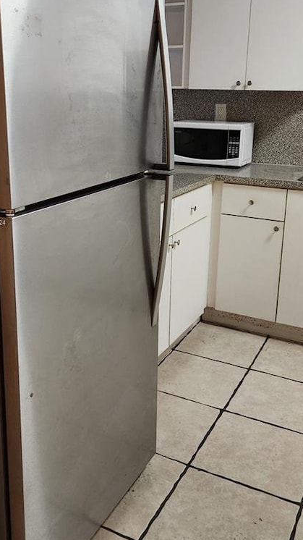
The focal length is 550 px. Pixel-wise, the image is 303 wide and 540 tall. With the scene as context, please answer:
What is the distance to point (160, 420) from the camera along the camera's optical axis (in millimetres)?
2415

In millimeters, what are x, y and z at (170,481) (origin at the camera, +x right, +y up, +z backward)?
(68, -764, -2077)

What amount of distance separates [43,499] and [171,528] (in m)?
0.63

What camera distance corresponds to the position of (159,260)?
5.92 ft

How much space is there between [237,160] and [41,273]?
211 centimetres

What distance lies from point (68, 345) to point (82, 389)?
166mm

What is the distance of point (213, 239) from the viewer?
3137 millimetres

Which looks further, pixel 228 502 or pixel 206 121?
pixel 206 121

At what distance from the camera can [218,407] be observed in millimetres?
2525

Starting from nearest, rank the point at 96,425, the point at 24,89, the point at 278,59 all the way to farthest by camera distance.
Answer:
the point at 24,89
the point at 96,425
the point at 278,59

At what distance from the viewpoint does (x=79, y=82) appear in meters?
1.25

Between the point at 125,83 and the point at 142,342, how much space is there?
2.73ft

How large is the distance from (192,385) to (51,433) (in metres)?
1.36

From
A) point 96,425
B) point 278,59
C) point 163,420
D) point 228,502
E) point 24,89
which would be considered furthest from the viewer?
point 278,59

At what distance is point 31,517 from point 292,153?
2.60 metres

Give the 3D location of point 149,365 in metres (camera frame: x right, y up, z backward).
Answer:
(-0.01, -0.32, -1.92)

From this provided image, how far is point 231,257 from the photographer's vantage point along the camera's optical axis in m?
3.13

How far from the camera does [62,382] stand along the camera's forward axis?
1.41 m

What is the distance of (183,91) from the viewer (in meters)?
3.51

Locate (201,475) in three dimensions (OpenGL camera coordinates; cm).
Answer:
(18, -75, -211)

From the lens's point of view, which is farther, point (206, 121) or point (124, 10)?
point (206, 121)

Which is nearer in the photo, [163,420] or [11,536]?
[11,536]

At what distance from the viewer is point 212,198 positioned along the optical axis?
10.00 ft
